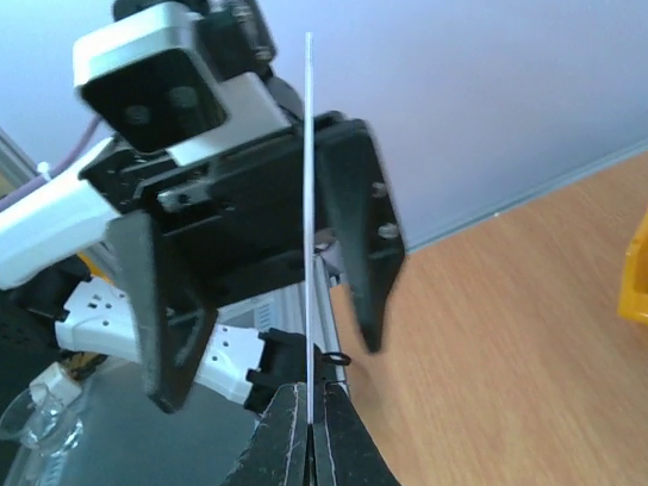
[request] Would you say point (x=378, y=19) or point (x=493, y=406) is farther from the camera? Use a full sentence.
[reply] Out of point (x=378, y=19) and point (x=493, y=406), the one further from the camera is point (x=378, y=19).
[request] Please compute the straight-line distance between point (x=215, y=114) and point (x=488, y=150). I need it in millimeters. Use a full sentence.
[reply] distance from point (x=215, y=114) to point (x=488, y=150) is roughly 634 millimetres
[request] Camera distance of point (x=403, y=88), in millimeters? Use a full sentence.
[reply] Relative to the camera, point (x=403, y=88) sits at a depth of 644 millimetres.
[request] If I'm looking through this camera, how far away is point (x=215, y=114), in millimeters? Use a full sentence.
[reply] The picture puts point (x=215, y=114) at a depth of 166 millimetres.
[request] Report the depth value at point (x=488, y=150). I need it in millimeters. Use a full sentence.
[reply] The depth of point (x=488, y=150) is 721 millimetres.
[request] Give me the range from the camera to point (x=635, y=409). I need it in millimeters. Use a full sentence.
[reply] The camera sees point (x=635, y=409) at a depth of 435 millimetres.
[request] Could you estimate how far point (x=556, y=153) is from the camera, in millimeters? Use a full sentence.
[reply] Measured from the camera, point (x=556, y=153) is 738 millimetres away.
[request] I need the actual distance from point (x=403, y=88) to point (x=635, y=409), not the on-screen one. I need it in millimeters. Use a full sentence.
[reply] Between point (x=403, y=88) and point (x=635, y=409), the distance is 455 millimetres.
